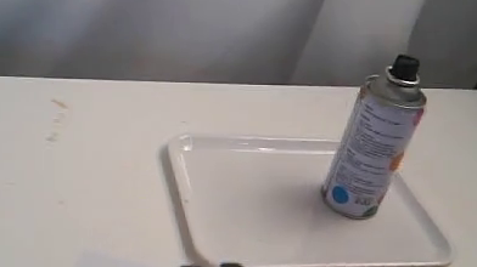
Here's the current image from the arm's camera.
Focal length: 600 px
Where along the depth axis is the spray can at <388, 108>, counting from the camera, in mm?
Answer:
532 mm
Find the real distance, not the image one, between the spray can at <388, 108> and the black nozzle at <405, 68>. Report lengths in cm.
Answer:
3.9 cm
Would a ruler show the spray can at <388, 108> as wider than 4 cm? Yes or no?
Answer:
yes
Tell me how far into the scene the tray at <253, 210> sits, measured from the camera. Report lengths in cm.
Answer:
58.3 cm
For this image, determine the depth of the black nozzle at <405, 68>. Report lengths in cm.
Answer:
53.4 cm
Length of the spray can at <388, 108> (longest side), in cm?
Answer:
16.3 cm
